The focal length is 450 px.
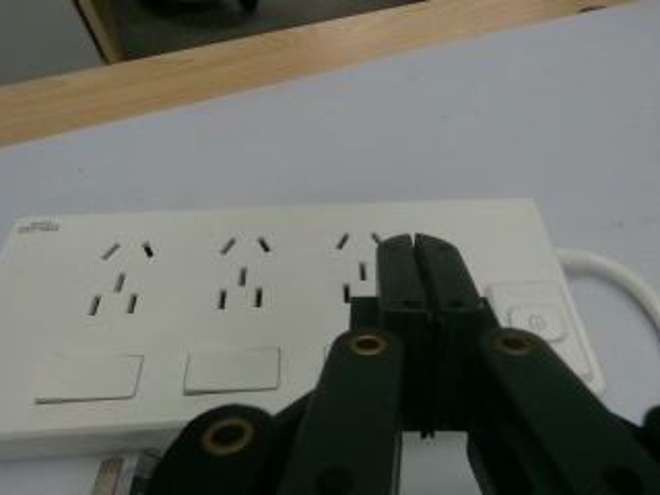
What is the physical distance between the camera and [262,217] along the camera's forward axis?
0.183 metres

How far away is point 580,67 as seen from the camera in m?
0.283

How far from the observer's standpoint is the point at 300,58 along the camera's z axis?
12.99 inches

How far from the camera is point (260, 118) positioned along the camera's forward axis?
25.9 centimetres

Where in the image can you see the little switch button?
[535,320]

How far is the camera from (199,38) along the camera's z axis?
57.15 inches

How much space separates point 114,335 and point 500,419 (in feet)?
0.438

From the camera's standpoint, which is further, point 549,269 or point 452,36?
point 452,36

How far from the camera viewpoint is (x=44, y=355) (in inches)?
6.00

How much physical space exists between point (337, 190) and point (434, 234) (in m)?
0.067

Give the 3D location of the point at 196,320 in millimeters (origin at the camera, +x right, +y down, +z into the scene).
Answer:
(-45, 25, 157)

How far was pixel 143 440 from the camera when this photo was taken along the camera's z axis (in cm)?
14.4

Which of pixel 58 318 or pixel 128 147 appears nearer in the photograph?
pixel 58 318

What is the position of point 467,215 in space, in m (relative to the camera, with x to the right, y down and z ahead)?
(0.057, -0.013, 0.180)

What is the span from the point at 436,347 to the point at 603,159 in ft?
0.696

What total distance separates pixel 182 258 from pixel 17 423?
0.069 meters

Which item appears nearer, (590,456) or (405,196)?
(590,456)

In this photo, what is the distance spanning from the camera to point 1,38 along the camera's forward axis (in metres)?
1.118
